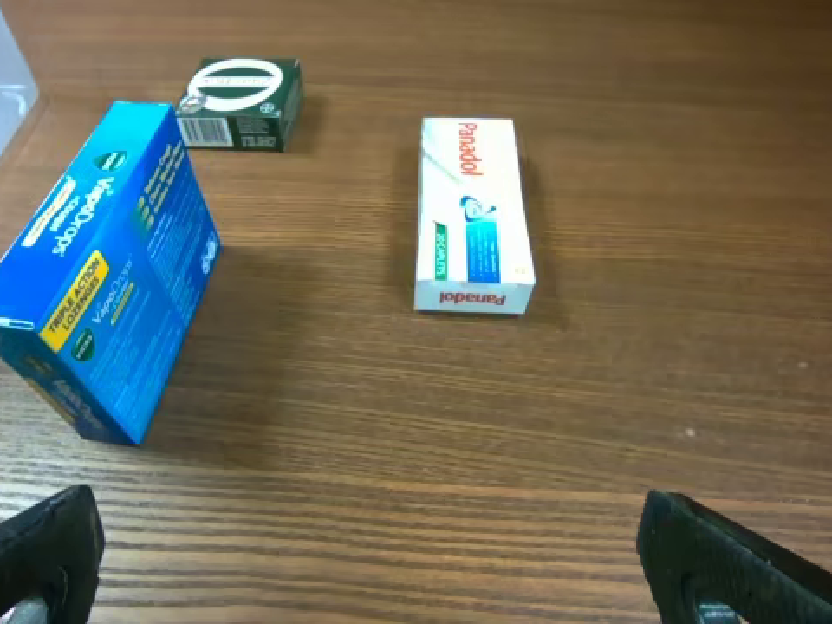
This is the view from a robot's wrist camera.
Could a parallel gripper set to 90 mm close around the white Panadol box at column 477, row 278?
Yep.

The white Panadol box at column 477, row 278 to the blue box at column 80, row 311, how far?
Roughly 150 mm.

